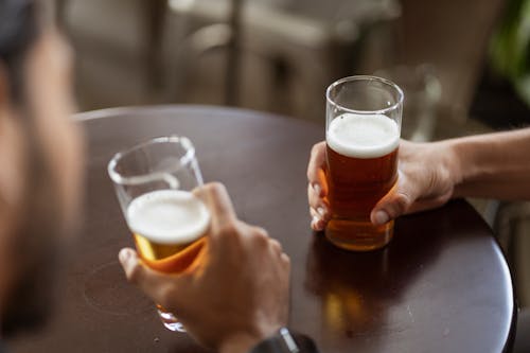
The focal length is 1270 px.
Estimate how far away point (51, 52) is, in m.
0.729
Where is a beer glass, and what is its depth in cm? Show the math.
Position in the image: (161, 206)
Endpoints: (151, 140), (182, 331)
Size in the image = sqrt((182 - 151)^2 + (331 - 140)^2) = 193 px
Actual size: about 14.5 cm
Depth = focal length * actual size / size in the image = 1270 * 14.5 / 193 = 95.4 cm
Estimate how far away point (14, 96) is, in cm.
69.5
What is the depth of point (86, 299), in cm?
102.4
